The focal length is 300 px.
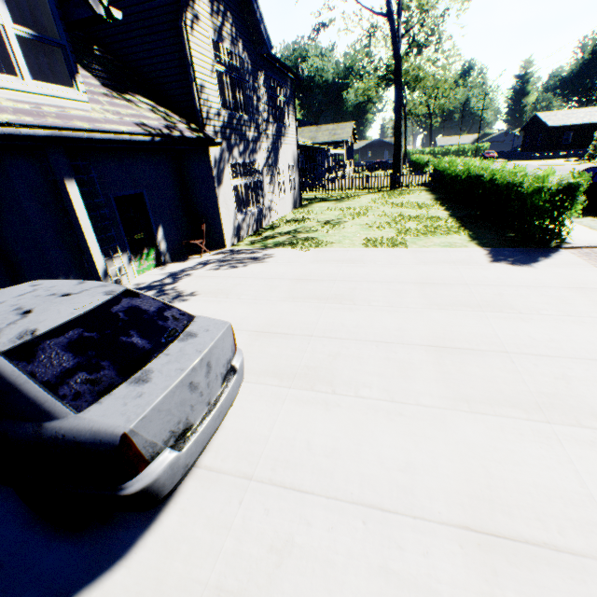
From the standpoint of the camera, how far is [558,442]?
2887 mm

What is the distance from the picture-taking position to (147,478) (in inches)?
84.4

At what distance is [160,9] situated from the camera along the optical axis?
8.07 m

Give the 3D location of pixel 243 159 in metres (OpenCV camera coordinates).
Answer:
(-2.11, -5.35, 11.54)

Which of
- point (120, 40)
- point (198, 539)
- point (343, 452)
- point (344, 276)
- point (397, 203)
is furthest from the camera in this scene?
point (397, 203)

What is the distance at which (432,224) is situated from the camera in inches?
458

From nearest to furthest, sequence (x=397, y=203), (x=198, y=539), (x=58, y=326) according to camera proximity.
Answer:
(x=198, y=539) → (x=58, y=326) → (x=397, y=203)

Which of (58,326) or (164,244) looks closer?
(58,326)

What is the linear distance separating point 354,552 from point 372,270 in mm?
6075

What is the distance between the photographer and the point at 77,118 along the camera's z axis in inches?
209

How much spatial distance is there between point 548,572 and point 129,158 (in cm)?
1026

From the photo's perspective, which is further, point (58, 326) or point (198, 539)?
point (58, 326)

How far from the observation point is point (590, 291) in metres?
5.66

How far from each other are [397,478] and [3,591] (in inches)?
122

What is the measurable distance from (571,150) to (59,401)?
2584 inches

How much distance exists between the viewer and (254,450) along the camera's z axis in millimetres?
3064

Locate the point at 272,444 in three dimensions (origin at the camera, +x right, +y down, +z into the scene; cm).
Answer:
(-27, 152, 311)

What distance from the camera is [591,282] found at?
19.7ft

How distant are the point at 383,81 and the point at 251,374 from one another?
76927mm

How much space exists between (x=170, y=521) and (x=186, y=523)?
5.6 inches

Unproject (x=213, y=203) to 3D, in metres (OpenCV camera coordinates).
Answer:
(-2.88, -3.19, 10.05)

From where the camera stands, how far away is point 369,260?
8.26 metres

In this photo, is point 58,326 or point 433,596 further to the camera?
point 58,326
